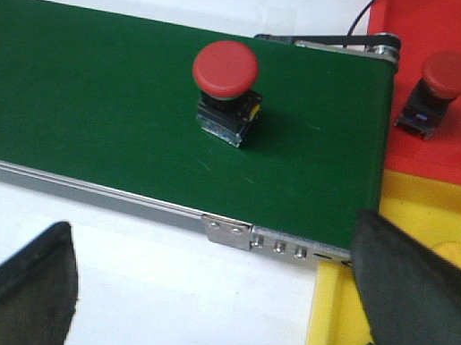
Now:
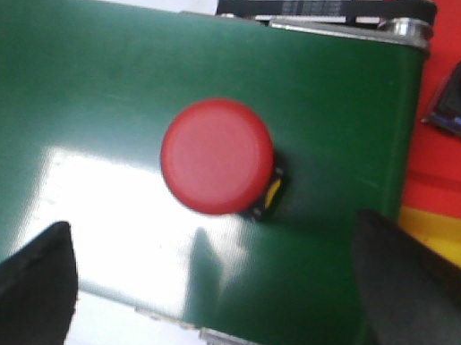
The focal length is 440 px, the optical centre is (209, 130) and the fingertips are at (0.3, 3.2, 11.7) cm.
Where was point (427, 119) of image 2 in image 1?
[398, 121]
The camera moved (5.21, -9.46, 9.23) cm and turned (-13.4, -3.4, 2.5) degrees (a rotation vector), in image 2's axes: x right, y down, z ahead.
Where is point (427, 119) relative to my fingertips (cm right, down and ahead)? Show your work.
Same point in image 1: (398, 121)
Lens distortion: small
With the camera's turn undone = (398, 121) rotated by (13.4, 3.4, -2.5) degrees = (434, 4)
Shift in y = 4 - 119 = -115 px
Pixels from centre = 4 - 130 = -126 px
Depth = (focal length * move down - pixels from centre * move ahead) / shift = (440 * (-9.46) - (-126) * 9.23) / (-115) = (-4162.4 - (-1162.98)) / (-115) = -2999.42 / (-115) = 26.1 cm
Right of the camera = (x - centre x) * depth / focal length = (427 - 209) * 26.1 / 440 = 12.9 cm
Down from the camera = (y - centre y) * depth / focal length = (119 - 130) * 26.1 / 440 = -0.7 cm
Offset = (right, down, depth) - fingertips = (12.9, -0.7, 26.1) - (0.3, 3.2, 11.7) = (12.6, -3.9, 14.4) cm
Is that point where the fingertips would close? no
